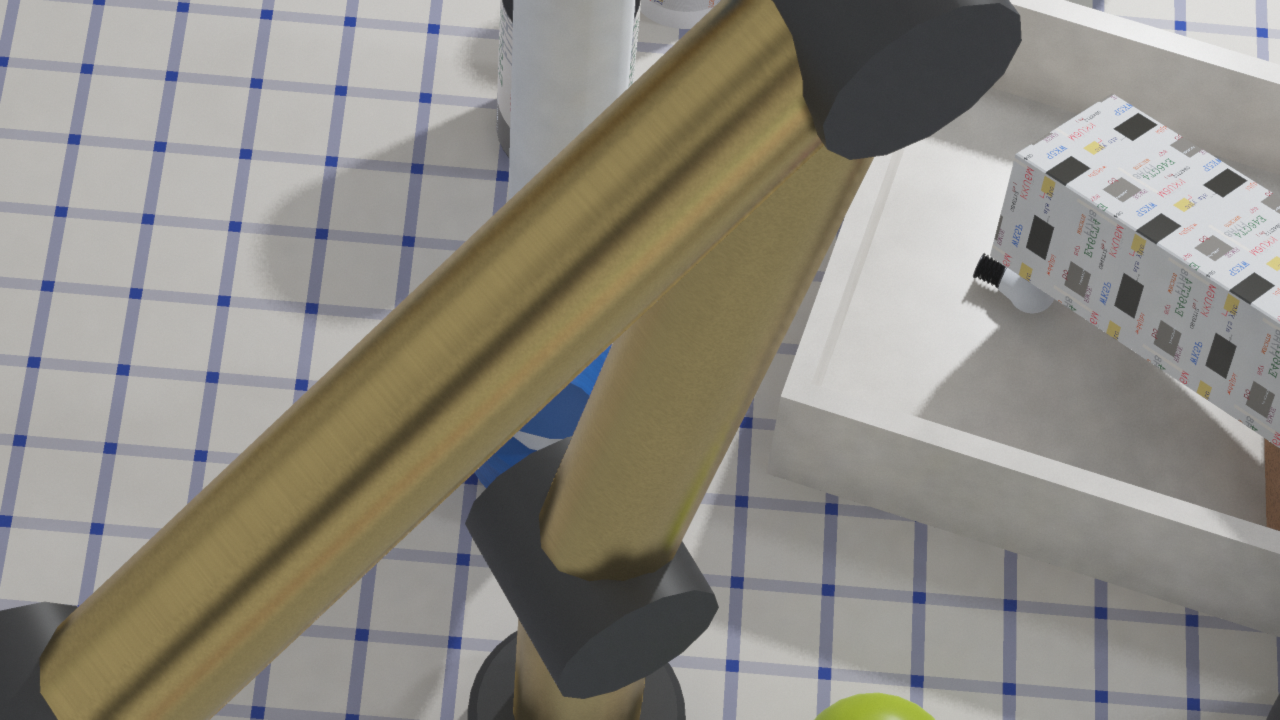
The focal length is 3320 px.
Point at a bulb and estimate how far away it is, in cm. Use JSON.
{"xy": [1012, 285], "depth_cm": 160.6}
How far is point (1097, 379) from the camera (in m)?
1.60
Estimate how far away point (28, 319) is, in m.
1.59
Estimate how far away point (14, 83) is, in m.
1.66
